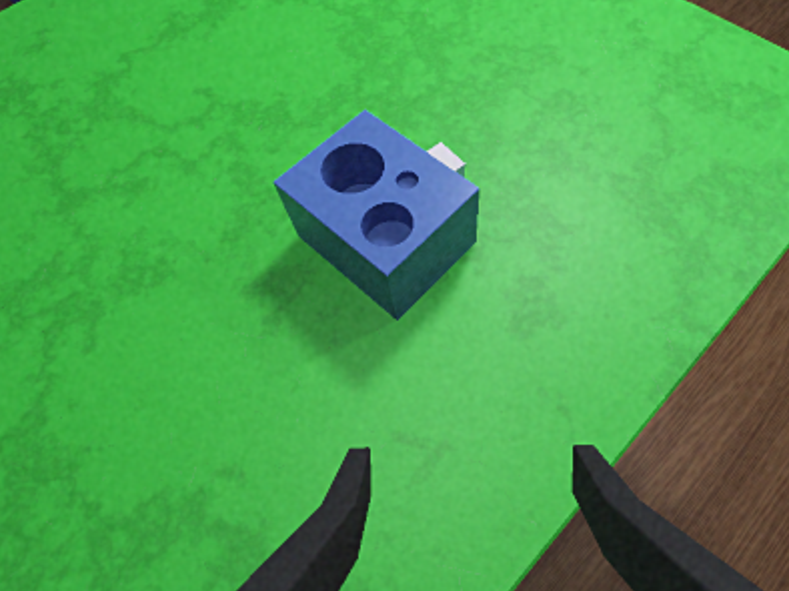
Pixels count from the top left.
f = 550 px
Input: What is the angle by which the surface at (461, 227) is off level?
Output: 90°
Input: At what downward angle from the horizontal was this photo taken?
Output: 63°
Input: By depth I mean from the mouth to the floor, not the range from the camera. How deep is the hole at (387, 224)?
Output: 0.020 metres
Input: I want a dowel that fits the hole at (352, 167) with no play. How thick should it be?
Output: 0.038 metres
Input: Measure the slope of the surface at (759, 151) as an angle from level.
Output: 0°
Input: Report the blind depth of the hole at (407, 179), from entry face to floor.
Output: 0.006 metres
